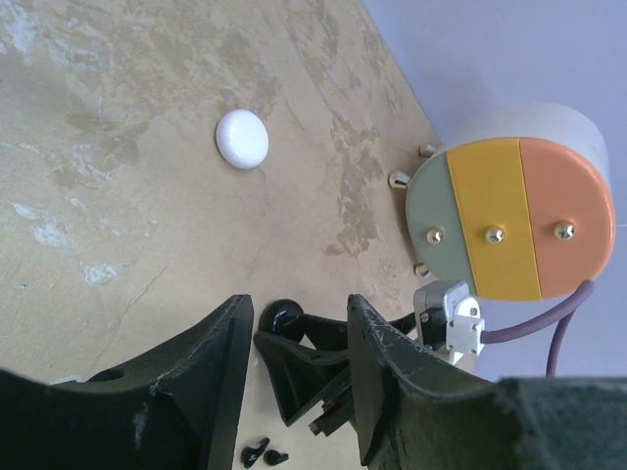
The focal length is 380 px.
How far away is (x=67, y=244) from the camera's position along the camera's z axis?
0.750 feet

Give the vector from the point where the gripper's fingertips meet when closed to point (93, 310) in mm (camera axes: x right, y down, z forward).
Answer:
(-134, 21, 91)

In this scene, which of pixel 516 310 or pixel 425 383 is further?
pixel 516 310

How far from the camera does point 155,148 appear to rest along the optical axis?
274 millimetres

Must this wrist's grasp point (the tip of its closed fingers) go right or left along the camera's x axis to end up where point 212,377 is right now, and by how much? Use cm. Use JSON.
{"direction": "left", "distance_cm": 1.8}

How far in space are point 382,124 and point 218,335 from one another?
48.7cm

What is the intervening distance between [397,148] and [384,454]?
53.2cm

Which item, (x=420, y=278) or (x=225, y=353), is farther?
(x=420, y=278)

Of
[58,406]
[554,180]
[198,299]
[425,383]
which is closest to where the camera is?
[58,406]

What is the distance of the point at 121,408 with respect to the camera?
5.0cm

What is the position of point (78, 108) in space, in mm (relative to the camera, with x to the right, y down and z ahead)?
(-150, -82, 236)

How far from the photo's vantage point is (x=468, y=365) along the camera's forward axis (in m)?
0.794

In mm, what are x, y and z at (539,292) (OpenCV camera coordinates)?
(284, 69, 486)

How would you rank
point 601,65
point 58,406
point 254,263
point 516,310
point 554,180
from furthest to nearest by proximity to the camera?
point 516,310 → point 601,65 → point 554,180 → point 254,263 → point 58,406

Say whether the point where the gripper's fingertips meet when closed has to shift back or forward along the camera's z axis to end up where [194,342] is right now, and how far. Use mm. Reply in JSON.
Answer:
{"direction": "back", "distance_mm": 54}

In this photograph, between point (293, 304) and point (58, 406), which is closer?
point (58, 406)

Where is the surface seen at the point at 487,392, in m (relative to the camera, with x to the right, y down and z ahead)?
(0.018, 0.016, 0.040)

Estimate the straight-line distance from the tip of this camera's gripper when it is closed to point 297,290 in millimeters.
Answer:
241

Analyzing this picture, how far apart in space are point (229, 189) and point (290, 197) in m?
0.075

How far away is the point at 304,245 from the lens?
1.304 feet

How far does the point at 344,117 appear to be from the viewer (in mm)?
463

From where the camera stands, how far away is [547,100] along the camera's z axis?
0.588 m

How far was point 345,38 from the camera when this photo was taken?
1.546ft

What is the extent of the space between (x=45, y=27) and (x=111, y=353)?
0.203 metres

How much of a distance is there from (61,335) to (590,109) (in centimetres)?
72.1

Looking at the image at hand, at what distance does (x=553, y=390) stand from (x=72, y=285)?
261 millimetres

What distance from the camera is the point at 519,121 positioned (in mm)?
457
